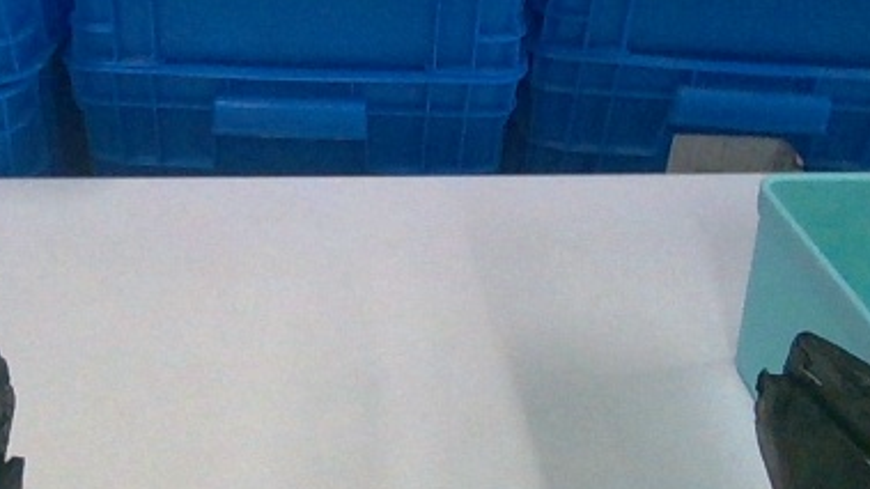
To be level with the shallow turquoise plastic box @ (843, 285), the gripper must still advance 19.8 centimetres.
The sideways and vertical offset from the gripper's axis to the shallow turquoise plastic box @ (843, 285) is 19.1 centimetres right and 15.2 centimetres down.
